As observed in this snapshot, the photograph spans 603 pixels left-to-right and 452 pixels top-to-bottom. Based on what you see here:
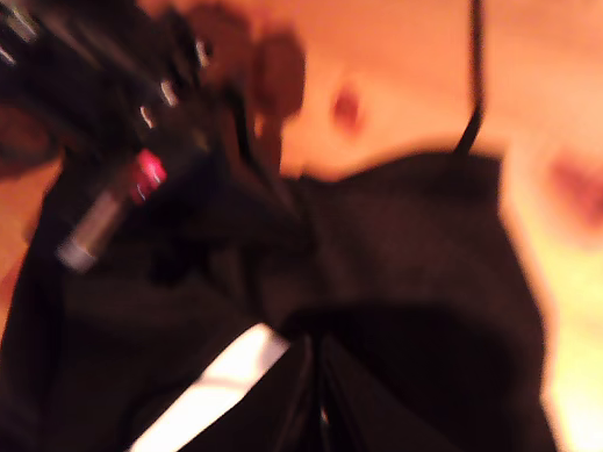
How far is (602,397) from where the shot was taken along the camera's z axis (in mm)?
214

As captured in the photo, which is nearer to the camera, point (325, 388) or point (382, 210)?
point (325, 388)

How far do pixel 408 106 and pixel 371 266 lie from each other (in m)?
0.10

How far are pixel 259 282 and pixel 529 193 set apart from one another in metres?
0.14

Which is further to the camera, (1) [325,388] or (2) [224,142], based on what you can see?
(2) [224,142]

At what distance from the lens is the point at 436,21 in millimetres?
310

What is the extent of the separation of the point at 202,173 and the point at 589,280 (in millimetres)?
173

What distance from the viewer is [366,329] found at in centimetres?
24.7

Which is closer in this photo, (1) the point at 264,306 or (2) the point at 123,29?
(2) the point at 123,29

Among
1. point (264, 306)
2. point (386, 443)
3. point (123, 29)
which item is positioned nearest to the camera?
point (386, 443)

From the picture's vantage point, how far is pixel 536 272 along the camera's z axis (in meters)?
0.24

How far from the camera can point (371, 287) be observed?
25.5cm

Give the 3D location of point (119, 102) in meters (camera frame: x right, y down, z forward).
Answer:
(-0.063, -0.043, 0.186)

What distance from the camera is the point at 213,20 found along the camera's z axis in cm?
36.3

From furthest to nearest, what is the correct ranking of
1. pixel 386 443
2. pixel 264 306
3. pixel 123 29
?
1. pixel 264 306
2. pixel 123 29
3. pixel 386 443

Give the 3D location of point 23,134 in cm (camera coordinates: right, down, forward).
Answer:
(-19.4, -6.4, 37.6)

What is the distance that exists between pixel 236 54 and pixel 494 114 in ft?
0.55

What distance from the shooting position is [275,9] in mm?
350

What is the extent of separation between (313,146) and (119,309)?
5.43 inches

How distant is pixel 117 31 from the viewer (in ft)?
0.60

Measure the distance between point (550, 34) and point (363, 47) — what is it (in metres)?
0.10

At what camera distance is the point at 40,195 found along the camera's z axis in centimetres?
35.1

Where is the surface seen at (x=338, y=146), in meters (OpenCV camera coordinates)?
(0.021, -0.044, 0.297)
